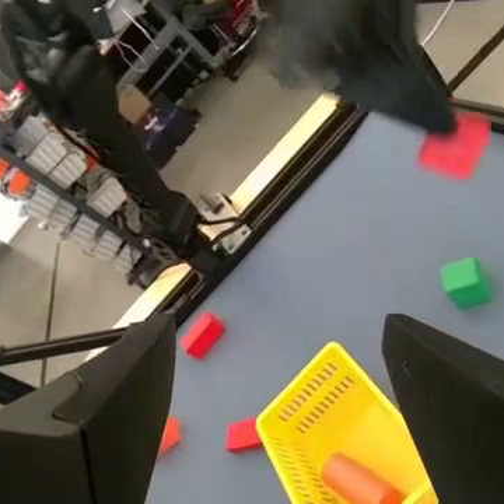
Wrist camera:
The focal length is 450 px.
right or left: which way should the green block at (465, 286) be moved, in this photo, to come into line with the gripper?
left

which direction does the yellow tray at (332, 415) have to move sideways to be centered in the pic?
left

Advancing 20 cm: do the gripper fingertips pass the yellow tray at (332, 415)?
nope

